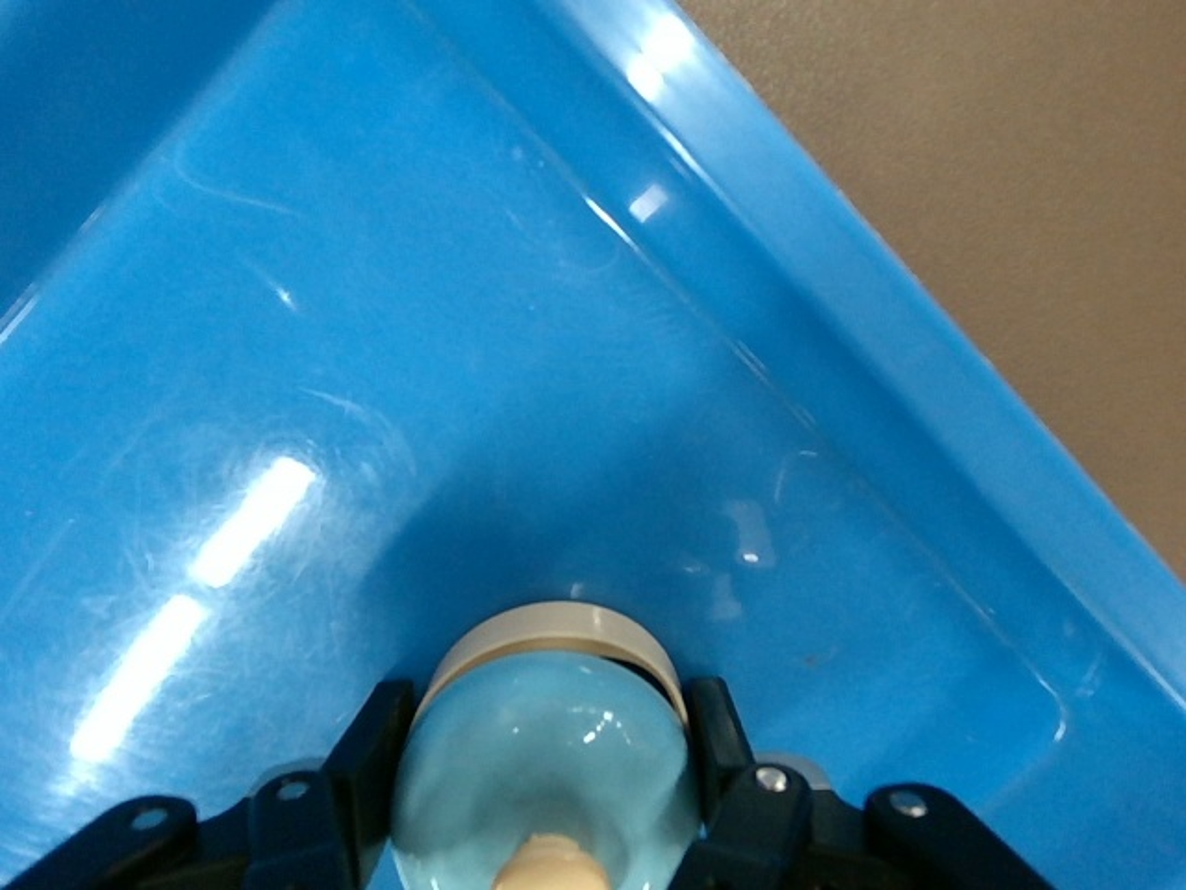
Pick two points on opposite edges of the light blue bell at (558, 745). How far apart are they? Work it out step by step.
True span ≈ 5.0 cm
Edge pixels: (406, 745), (688, 745)
Span in the image = 688 - 406 = 282 px
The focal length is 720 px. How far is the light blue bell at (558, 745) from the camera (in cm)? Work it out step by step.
Distance from the camera = focal length · true span / span in the image = 720 · 5.0 / 282 = 12.8 cm
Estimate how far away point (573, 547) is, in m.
0.146
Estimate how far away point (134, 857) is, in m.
0.095
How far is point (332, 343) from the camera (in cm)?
13.7
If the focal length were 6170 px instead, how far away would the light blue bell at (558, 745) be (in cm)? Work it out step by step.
Distance from the camera = focal length · true span / span in the image = 6170 · 5.0 / 282 = 109.4 cm
